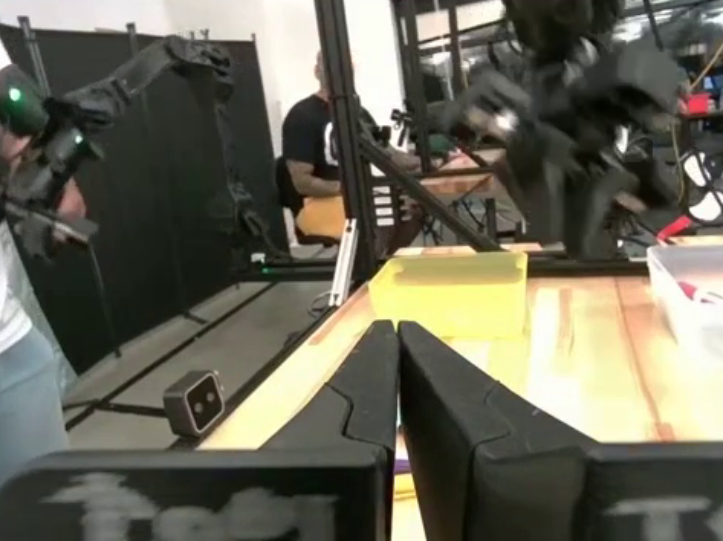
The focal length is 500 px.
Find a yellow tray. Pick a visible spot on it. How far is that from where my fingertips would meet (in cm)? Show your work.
Where the fingertips would meet: at (406, 351), depth ≈ 10.9 cm
Yellow tray: at (456, 294), depth ≈ 56.3 cm
Forward = object depth − fingertip depth = 56.3 − 10.9 = 45.4 cm
Right of the fingertips ≈ 10.0 cm
Down from the fingertips ≈ 1.2 cm
Total distance = √(forward² + right² + down²) = √(45.4² + 10.0² + 1.2²) = 46.5 cm
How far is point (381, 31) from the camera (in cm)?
351.7
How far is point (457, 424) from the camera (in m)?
0.066
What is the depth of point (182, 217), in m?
2.906
